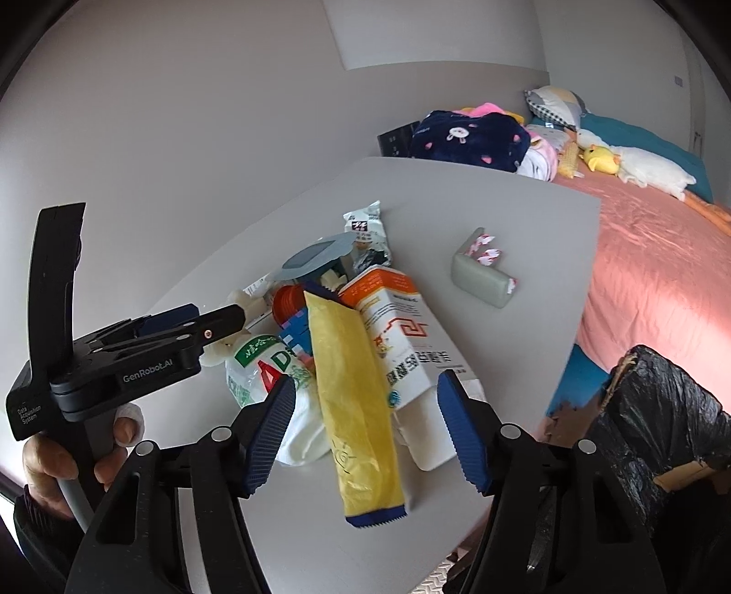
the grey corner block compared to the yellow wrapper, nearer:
the yellow wrapper
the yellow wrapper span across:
4 centimeters
